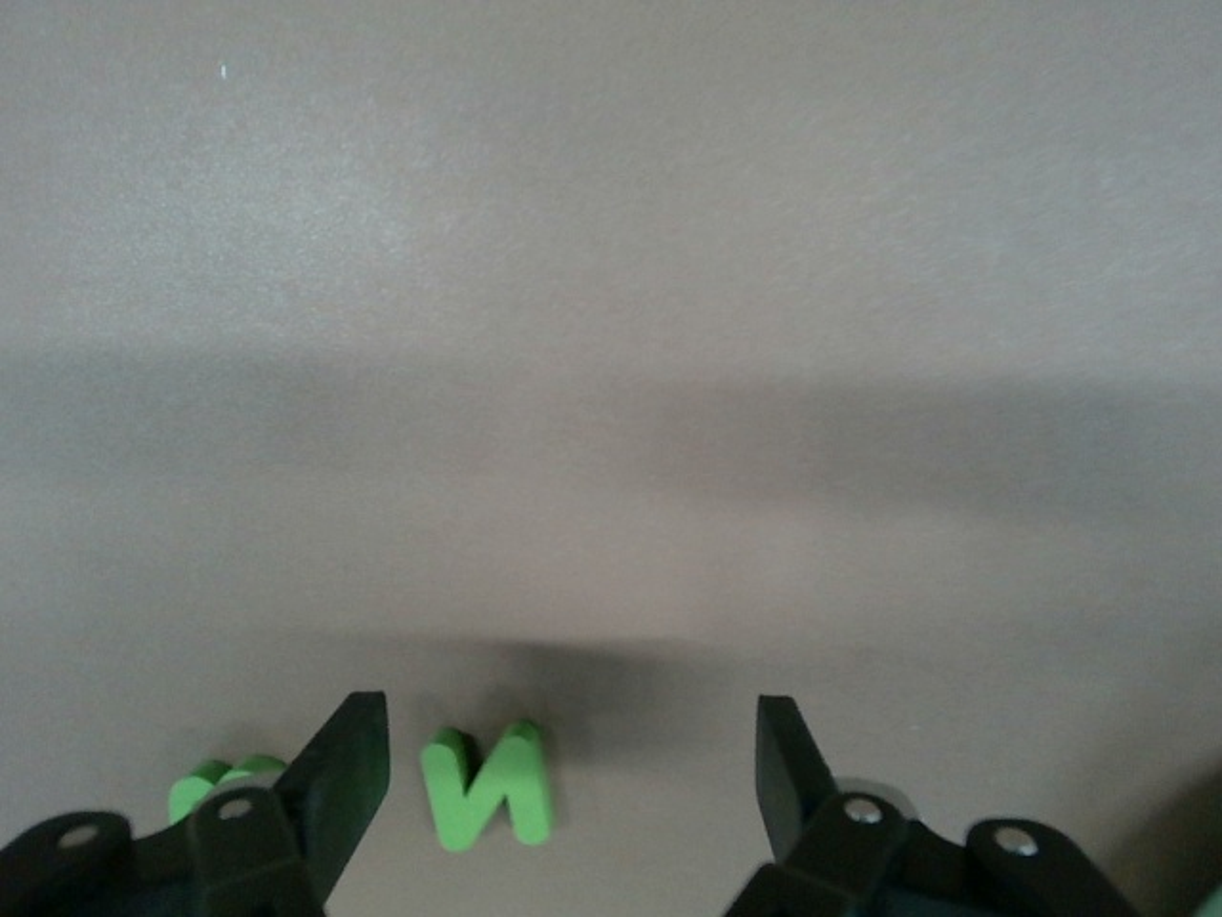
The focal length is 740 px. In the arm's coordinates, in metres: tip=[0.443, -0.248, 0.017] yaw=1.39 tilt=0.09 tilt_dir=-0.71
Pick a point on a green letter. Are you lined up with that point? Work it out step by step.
Green letter: at (510, 778)
Spot straight below the gripper: (582, 688)
Gap right in the image: about -0.018 m
Gap up in the image: about -0.022 m
Image right, in the arm's axes = (cos(yaw), sin(yaw)) = (cos(1.39), sin(1.39)) = (0.180, 0.984)
Image up, in the arm's axes = (-sin(yaw), cos(yaw)) = (-0.984, 0.180)
Move = gap right * image right + gap up * image up = -0.018 * (0.180, 0.984) + (-0.022) * (-0.984, 0.180) = (0.018, -0.022) m
New position = tip + move = (0.443, -0.248) + (0.018, -0.022) = (0.461, -0.270) m
Length of the move = sqrt(0.018^2 + (-0.022)^2) = 0.028 m
Lined up (within 0.02 m)? 0.028 >= 0.02, so no
